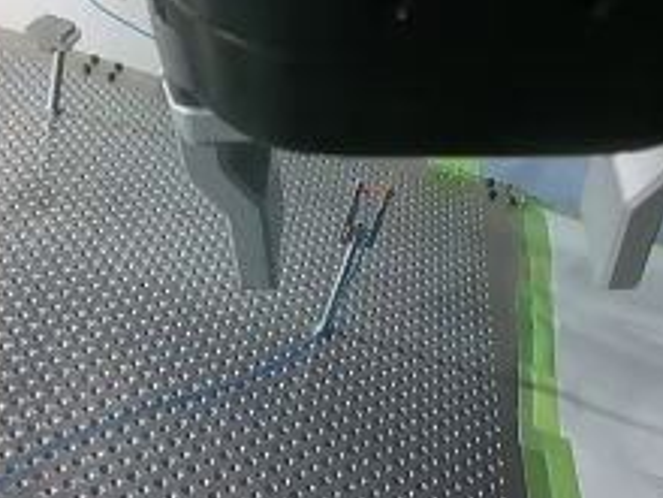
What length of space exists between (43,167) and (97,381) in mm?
298

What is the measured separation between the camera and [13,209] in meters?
0.88

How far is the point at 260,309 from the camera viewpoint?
34.05 inches

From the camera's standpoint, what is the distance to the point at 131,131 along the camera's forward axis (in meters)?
1.05

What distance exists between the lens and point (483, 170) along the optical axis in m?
1.22

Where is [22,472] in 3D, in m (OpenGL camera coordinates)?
(-0.216, -0.156, -0.655)

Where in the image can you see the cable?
[281,366]

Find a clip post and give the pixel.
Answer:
(363, 224)

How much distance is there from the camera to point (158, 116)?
1093 mm

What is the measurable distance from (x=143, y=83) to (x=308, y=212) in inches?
11.58

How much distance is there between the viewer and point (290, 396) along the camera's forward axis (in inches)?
30.91

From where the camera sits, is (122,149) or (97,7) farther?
(97,7)

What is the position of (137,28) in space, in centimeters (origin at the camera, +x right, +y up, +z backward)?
(-32.9, 37.4, -156.5)

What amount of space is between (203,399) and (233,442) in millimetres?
48

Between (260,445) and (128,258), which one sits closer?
(260,445)

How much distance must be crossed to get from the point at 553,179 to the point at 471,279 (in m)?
0.38

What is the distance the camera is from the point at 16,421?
689 millimetres

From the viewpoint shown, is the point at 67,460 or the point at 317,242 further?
the point at 317,242

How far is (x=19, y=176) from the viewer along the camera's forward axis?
0.93m
